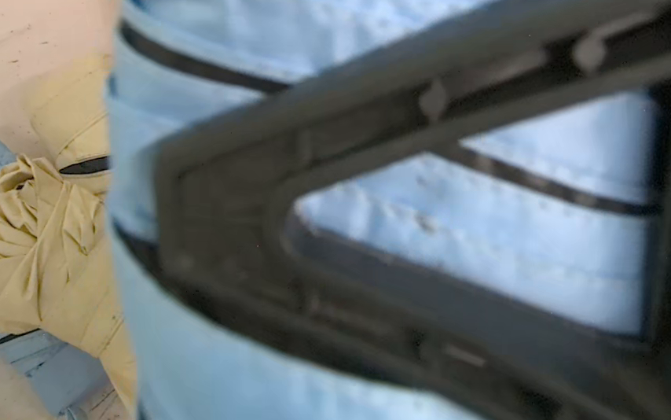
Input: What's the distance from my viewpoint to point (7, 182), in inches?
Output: 12.0in.
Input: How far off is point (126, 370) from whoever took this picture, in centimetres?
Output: 29.8cm.
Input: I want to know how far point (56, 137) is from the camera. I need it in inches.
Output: 14.3in.
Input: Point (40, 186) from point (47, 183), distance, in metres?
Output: 0.006m.
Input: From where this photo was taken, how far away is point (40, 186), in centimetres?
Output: 29.5cm.
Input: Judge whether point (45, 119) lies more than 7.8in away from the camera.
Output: Yes.
